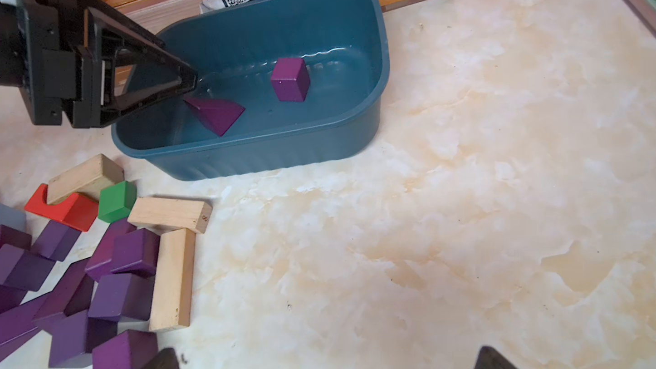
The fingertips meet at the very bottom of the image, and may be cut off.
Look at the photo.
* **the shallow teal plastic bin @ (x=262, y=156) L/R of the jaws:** left
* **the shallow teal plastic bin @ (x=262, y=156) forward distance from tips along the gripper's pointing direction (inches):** 7
